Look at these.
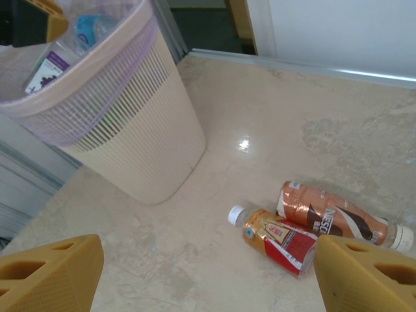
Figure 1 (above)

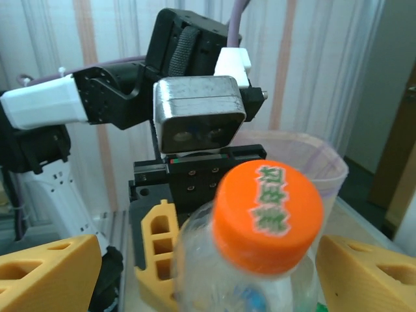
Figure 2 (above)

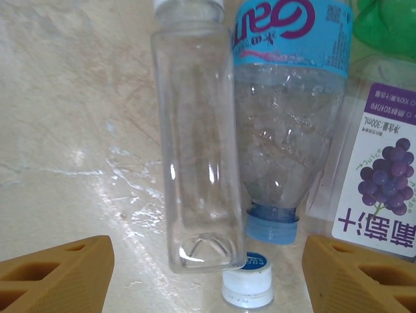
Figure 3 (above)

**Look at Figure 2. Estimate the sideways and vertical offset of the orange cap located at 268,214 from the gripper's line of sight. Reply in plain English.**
Aligning the claw with the orange cap located at 268,214 in the gripper's own frame takes 0.6 inches to the right and 1.1 inches up.

